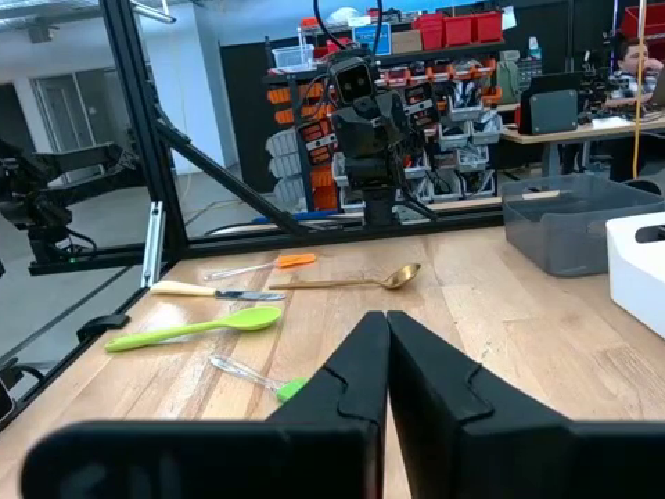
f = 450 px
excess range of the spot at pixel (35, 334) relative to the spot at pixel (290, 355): 194.6 centimeters
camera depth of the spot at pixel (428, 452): 7.0 centimeters
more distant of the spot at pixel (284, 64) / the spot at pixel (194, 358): the spot at pixel (284, 64)
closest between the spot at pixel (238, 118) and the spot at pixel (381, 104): the spot at pixel (381, 104)
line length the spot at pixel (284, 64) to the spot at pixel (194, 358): 260.6 centimeters
